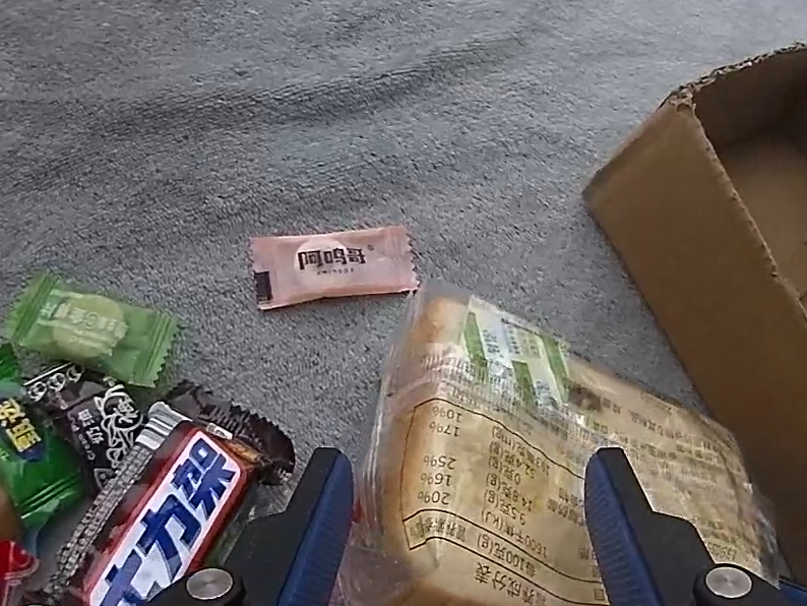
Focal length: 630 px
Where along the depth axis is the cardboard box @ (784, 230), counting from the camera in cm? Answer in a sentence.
The range from the camera to the cardboard box @ (784, 230) is 26.9 centimeters.
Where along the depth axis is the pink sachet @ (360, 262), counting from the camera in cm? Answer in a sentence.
The range from the camera to the pink sachet @ (360, 262) is 18.6 centimeters.
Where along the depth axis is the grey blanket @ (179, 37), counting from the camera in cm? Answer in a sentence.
The range from the camera to the grey blanket @ (179, 37) is 19.4 centimeters.
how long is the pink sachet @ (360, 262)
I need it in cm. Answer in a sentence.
The actual length of the pink sachet @ (360, 262) is close to 4.9 centimeters.
